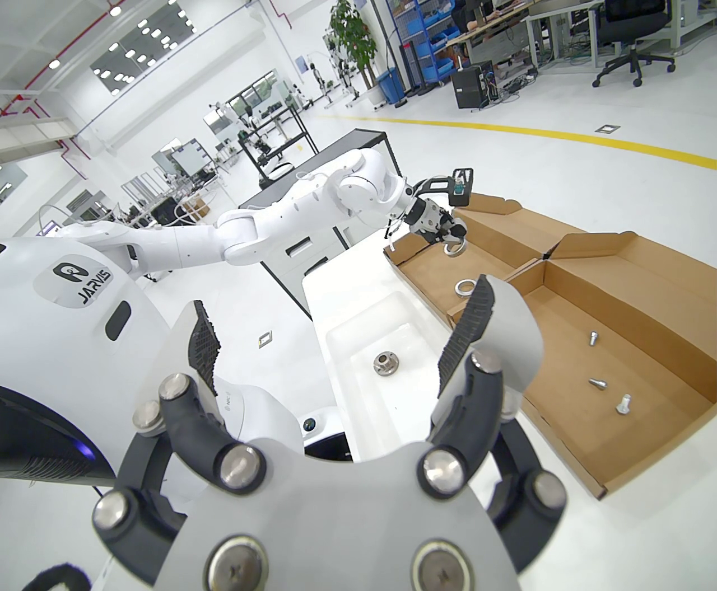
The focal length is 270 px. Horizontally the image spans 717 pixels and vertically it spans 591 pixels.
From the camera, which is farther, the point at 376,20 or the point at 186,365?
the point at 376,20

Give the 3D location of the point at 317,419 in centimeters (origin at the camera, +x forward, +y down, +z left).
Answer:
(63.8, 32.0, 6.9)

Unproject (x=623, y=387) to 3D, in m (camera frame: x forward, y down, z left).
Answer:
(0.360, 0.150, -0.408)

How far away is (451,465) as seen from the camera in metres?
0.056

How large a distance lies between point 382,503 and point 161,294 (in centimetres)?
488.6

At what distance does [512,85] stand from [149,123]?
20.981 feet

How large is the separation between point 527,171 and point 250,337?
8.391 ft

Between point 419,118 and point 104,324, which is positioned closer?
point 104,324

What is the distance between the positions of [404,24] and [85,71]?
5.912 metres

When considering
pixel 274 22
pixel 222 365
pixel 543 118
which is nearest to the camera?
pixel 222 365

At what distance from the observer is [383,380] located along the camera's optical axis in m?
0.565

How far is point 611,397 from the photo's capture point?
1.181 feet

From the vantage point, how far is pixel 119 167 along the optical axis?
5.466m

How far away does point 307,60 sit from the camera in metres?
4.939

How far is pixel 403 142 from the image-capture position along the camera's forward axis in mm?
3630

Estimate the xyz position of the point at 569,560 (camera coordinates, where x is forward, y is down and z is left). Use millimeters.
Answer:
(272, 324, -265)

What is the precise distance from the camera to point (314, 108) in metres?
5.326

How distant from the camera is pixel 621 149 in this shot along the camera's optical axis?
1.647 meters

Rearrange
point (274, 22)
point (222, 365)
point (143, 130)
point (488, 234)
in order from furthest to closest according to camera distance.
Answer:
point (143, 130) > point (274, 22) > point (222, 365) > point (488, 234)

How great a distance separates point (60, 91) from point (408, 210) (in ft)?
26.045

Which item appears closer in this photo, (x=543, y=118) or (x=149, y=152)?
(x=543, y=118)

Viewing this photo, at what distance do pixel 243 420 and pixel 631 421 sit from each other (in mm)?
601

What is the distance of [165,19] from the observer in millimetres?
4510
